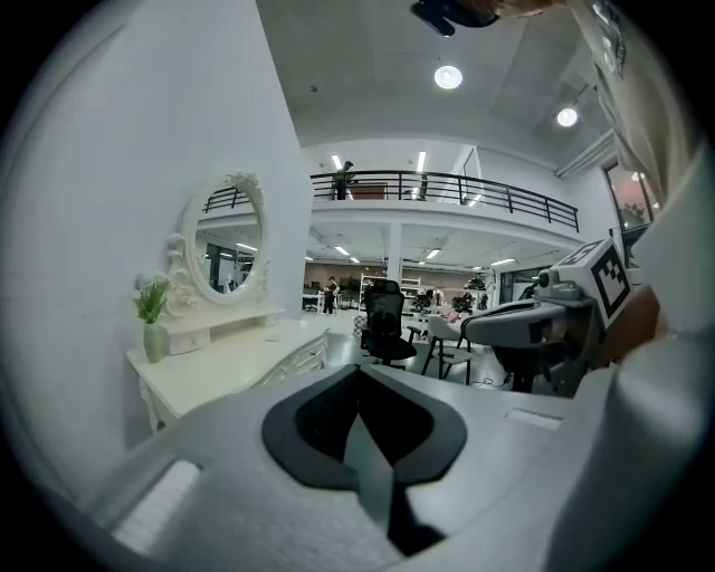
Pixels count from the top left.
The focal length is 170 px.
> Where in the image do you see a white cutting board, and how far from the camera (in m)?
I can't answer that: there isn't a white cutting board in the photo.
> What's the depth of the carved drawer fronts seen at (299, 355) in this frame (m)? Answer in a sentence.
The carved drawer fronts seen at (299, 355) is at a depth of 0.78 metres.
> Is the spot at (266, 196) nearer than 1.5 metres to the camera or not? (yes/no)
Yes
